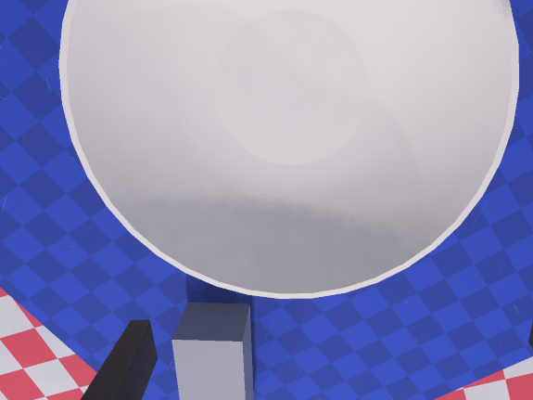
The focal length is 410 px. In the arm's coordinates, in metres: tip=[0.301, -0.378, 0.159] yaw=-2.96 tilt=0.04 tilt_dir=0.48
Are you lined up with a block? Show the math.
Block: at (214, 352)
Going straight down, the gripper lands at: (323, 148)
Error right in the picture ≈ -0.067 m
Error up in the picture ≈ -0.116 m
Picture right, in the arm's axes = (cos(yaw), sin(yaw)) = (cos(-2.96), sin(-2.96)) = (-0.984, -0.181)
Picture up, in the arm's axes = (-sin(yaw), cos(yaw)) = (0.181, -0.984)
Move = error right × picture right + error up × picture up = -0.067 × (-0.984, -0.181) + (-0.116) × (0.181, -0.984) = (0.045, 0.126) m
New position = tip + move = (0.301, -0.378) + (0.045, 0.126) = (0.346, -0.252) m
Distance to move = √(0.045² + 0.126²) = 0.134 m
Lined up (within 0.02 m)? 0.134 ≥ 0.02, so no
